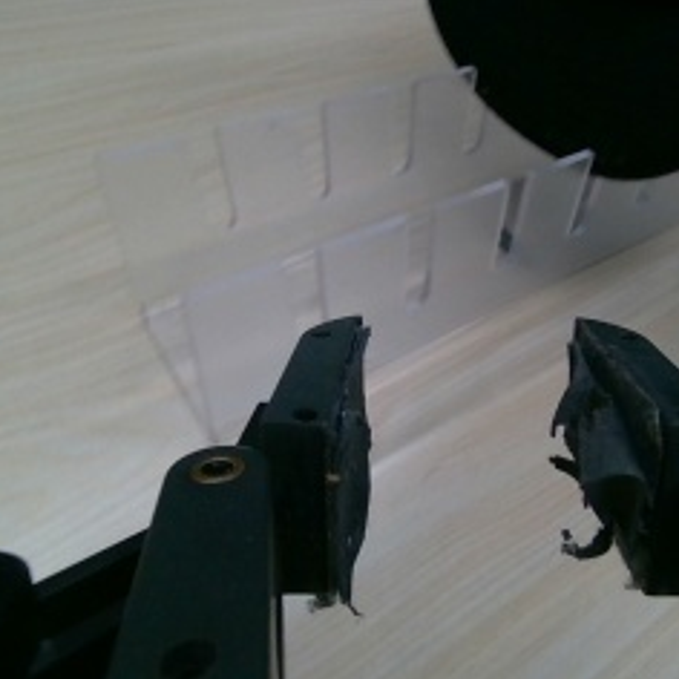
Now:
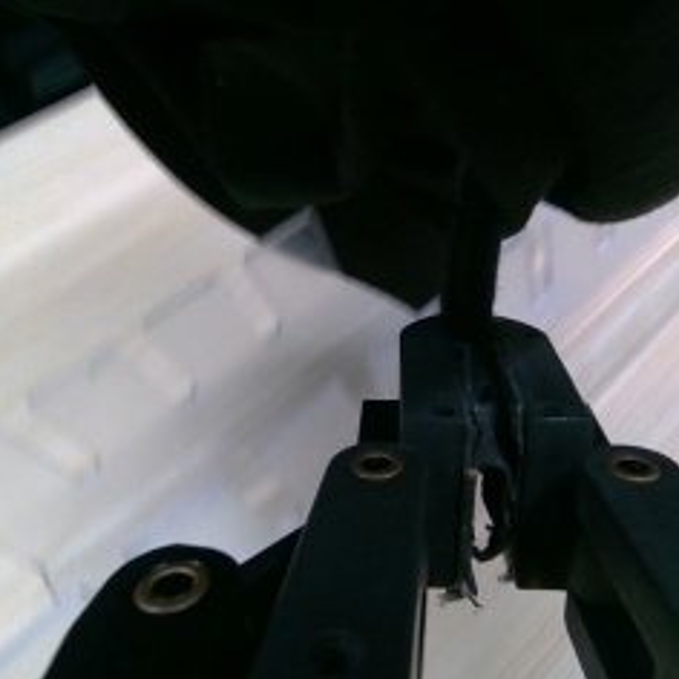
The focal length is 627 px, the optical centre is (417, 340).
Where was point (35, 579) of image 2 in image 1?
[141, 317]
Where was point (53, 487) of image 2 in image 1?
[189, 233]
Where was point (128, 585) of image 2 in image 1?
on the gripper
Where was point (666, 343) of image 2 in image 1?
out of view
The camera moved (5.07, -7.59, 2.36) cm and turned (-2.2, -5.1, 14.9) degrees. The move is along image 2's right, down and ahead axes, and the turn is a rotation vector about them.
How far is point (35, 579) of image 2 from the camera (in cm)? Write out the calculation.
Same point in image 1: (141, 317)
Lens distortion: small
With the camera's turn undone = (141, 317) rotated by (2.2, 5.1, -14.9) degrees = (205, 357)
Disparity in y = 357 - 579 = -222 px
Pixels from centre = 357 - 340 = 17 px
Depth = (focal length × move down - pixels from centre × move ahead) / disparity = (627 × (-7.59) - 17 × 2.36) / (-222) = (-4758.93 - 40.12) / (-222) = -4799.05 / (-222) = 21.6 cm
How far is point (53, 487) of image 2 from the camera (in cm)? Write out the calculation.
Same point in image 1: (189, 233)
Lens distortion: small
With the camera's turn undone = (189, 233) rotated by (2.2, 5.1, -14.9) degrees = (227, 266)
Disparity in y = 266 - 487 = -221 px
Pixels from centre = 266 - 340 = -74 px
Depth = (focal length × move down - pixels from centre × move ahead) / disparity = (627 × (-7.59) - (-74) × 2.36) / (-221) = (-4758.93 - (-174.64)) / (-221) = -4584.29 / (-221) = 20.7 cm
